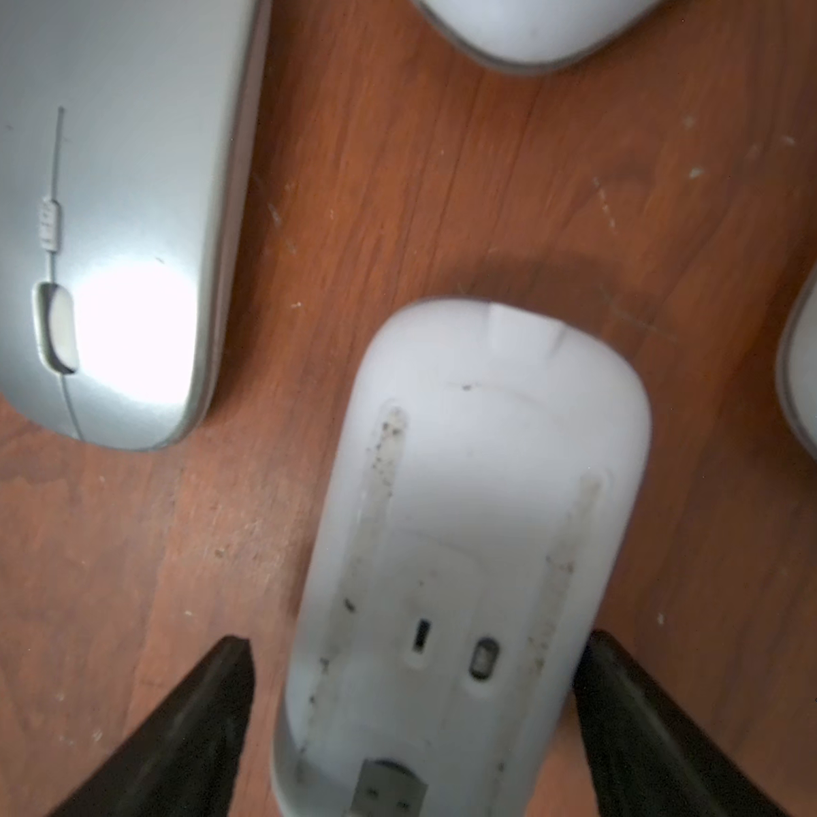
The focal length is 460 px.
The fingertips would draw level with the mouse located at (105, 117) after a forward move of 3.8 centimeters.
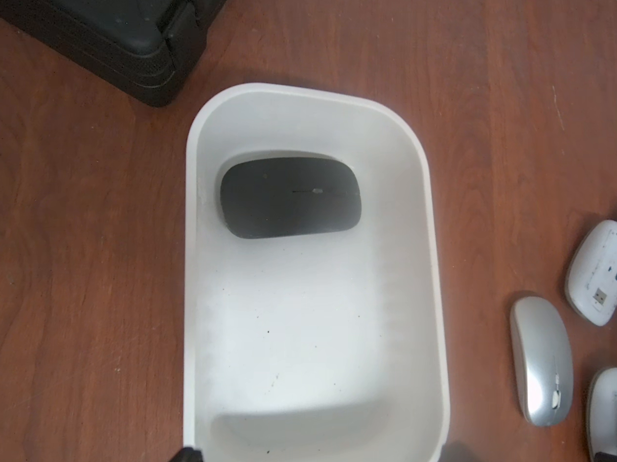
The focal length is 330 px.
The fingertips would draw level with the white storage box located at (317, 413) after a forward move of 11.6 centimeters.
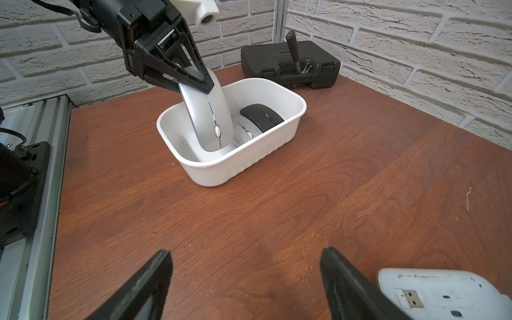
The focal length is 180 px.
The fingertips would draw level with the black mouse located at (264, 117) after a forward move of 29.3 centimeters.
